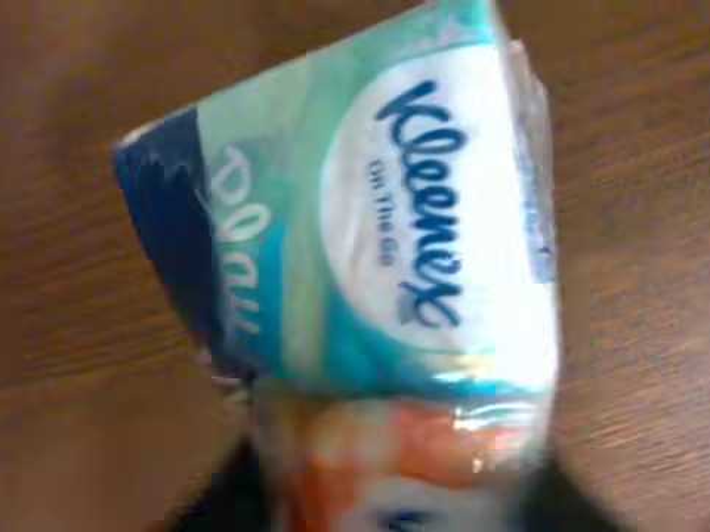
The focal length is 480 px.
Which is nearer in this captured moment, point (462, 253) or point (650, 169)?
point (462, 253)

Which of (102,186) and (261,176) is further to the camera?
(102,186)

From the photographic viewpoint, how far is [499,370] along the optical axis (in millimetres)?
63

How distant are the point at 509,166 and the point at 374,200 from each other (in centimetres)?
1.8

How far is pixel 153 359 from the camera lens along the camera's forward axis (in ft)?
0.478

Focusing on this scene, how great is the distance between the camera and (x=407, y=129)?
6.2 centimetres

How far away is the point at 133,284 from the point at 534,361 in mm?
120

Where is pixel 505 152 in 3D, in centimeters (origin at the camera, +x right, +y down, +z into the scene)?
(2.0, -1.5, 6.1)

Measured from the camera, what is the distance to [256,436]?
75mm

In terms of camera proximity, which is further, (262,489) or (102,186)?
(102,186)

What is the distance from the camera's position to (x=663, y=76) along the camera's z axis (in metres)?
0.114

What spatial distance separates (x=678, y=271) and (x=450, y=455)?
0.092 m

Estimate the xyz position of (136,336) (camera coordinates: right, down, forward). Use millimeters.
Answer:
(-63, 20, 146)

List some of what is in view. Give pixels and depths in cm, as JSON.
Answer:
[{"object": "Kleenex tissue pack", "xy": [370, 253], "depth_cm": 6.5}]

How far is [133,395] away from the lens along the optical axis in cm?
14.8

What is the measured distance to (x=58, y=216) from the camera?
148 millimetres

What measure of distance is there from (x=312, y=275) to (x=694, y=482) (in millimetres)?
124

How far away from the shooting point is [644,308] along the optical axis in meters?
0.119
